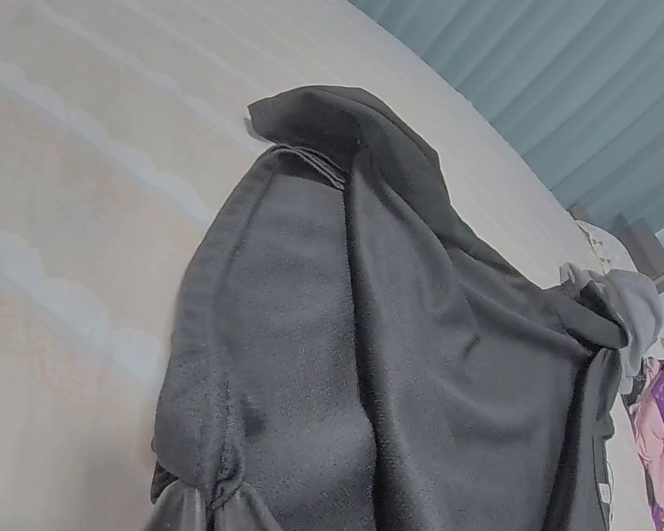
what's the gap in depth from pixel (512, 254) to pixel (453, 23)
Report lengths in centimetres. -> 85.3
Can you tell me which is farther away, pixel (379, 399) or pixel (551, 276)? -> pixel (551, 276)
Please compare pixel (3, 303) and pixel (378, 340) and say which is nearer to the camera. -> pixel (3, 303)
